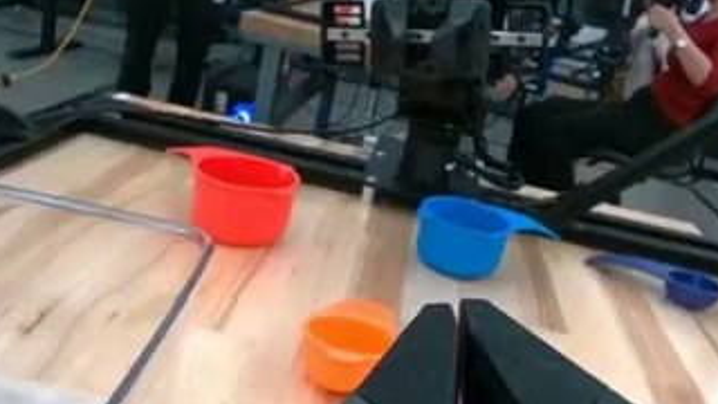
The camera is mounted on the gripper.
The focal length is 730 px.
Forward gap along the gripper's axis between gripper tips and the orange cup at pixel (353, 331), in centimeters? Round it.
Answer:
31 centimeters
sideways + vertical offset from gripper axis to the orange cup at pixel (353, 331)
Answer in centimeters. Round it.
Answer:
Left: 3 centimeters; down: 17 centimeters
